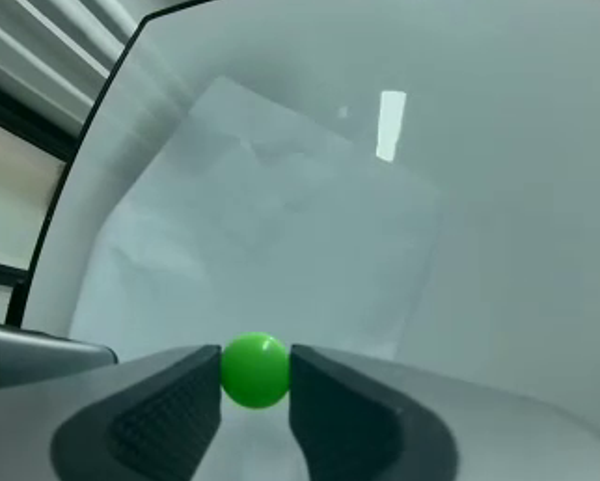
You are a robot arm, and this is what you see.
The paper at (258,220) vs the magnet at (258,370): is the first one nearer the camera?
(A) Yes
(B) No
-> (B)
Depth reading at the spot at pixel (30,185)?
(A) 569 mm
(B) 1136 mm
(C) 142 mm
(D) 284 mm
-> (B)
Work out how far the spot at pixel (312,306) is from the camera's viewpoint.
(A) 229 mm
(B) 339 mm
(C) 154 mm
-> (A)
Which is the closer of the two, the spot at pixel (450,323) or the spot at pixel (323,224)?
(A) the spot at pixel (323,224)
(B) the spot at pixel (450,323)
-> (B)
